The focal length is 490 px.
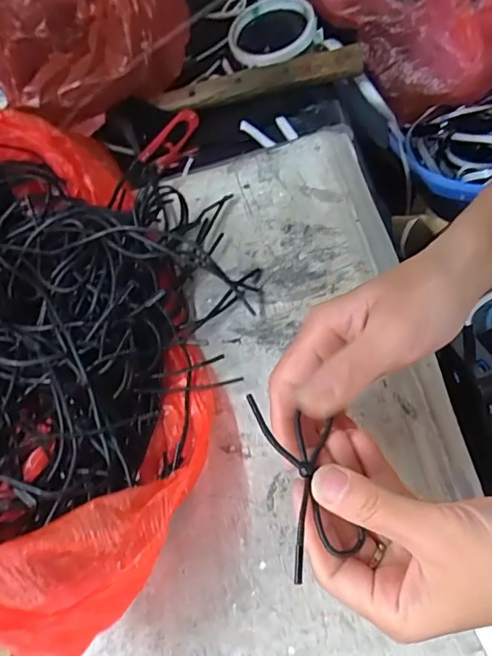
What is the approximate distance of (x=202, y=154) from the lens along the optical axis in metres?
0.474

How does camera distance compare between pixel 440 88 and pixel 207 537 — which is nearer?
pixel 207 537

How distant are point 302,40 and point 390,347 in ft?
1.324

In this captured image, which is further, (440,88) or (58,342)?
(440,88)

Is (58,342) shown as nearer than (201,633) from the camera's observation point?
No

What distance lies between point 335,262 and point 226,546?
0.206 meters

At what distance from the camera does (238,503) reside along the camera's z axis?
0.960 ft

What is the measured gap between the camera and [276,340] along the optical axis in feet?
1.111

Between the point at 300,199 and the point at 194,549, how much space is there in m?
0.263

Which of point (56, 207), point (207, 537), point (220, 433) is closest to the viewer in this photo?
point (207, 537)

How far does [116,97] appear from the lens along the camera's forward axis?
18.25 inches

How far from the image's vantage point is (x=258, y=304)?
357mm

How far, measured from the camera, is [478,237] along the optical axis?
0.247 m

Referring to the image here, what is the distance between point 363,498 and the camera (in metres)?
0.194

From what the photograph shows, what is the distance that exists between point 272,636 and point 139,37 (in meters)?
0.449

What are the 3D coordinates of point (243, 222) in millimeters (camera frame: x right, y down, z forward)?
(0, -79, 395)

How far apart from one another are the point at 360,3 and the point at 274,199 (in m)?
0.388

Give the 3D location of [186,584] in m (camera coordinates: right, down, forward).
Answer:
(-0.034, 0.151, 0.276)

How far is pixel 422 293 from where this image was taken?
0.219 m

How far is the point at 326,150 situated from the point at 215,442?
24.8 centimetres

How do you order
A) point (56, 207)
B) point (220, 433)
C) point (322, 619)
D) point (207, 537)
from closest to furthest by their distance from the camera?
point (322, 619)
point (207, 537)
point (220, 433)
point (56, 207)

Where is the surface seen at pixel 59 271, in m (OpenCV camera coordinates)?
(-0.122, -0.035, 0.352)

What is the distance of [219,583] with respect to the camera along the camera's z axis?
0.271 m
